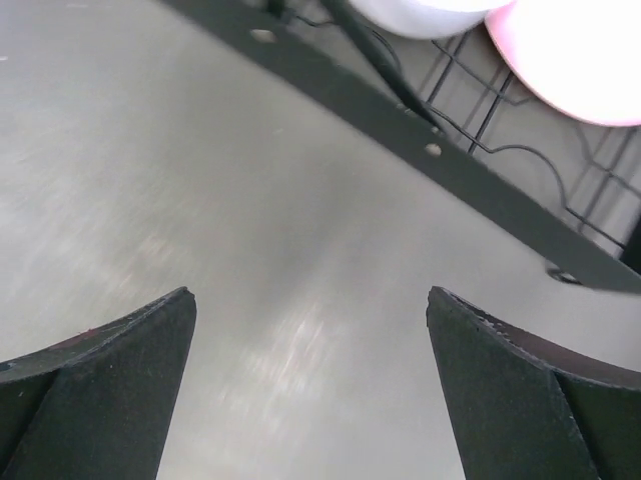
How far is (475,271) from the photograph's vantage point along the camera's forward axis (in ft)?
0.857

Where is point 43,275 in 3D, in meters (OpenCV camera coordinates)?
(-0.161, 0.019, 0.226)

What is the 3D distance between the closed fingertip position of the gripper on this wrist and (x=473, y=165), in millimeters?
100

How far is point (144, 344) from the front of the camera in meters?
0.105

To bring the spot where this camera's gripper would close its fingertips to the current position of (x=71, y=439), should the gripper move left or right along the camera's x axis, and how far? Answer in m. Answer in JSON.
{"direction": "left", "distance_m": 0.044}

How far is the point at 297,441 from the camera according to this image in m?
0.255

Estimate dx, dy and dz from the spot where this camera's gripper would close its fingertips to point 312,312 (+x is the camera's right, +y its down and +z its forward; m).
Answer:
(-0.001, 0.024, 0.100)

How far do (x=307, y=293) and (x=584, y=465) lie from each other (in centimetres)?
19.0

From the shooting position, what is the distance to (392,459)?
265 millimetres

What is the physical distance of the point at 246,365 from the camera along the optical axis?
0.246 metres

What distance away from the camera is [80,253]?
8.98 inches

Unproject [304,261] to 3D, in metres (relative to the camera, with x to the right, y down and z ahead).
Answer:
(-0.010, 0.011, 0.246)

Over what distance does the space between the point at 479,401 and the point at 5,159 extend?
264mm

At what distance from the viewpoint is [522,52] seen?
0.219m

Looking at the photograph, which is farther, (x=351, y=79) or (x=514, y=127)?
(x=514, y=127)

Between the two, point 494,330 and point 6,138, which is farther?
point 6,138

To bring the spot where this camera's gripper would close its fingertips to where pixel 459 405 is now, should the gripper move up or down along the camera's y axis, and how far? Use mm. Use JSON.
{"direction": "down", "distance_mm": 28}

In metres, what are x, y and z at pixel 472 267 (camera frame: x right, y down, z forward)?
(0.101, 0.016, 0.261)

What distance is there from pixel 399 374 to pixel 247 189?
0.155 metres

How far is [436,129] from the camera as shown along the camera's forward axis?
6.86 inches

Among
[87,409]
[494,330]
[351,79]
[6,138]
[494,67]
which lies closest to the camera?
[87,409]

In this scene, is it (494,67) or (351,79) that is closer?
(351,79)

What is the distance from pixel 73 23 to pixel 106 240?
123 millimetres

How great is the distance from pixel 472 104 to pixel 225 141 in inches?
6.16

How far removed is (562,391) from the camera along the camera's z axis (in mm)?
69

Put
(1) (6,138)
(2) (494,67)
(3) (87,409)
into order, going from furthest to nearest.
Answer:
(2) (494,67), (1) (6,138), (3) (87,409)

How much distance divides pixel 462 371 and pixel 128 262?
197mm
